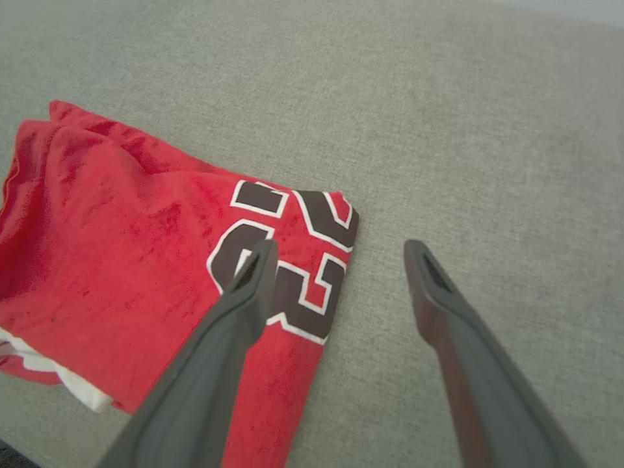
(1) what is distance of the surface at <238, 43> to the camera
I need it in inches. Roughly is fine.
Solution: 11 inches
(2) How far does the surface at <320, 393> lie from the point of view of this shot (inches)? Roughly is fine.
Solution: 7 inches
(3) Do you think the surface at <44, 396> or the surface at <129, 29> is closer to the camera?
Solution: the surface at <44, 396>
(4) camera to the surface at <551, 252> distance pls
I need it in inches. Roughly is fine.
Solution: 7 inches
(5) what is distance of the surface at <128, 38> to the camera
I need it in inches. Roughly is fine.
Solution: 12 inches
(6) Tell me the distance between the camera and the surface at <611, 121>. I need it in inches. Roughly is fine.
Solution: 8 inches
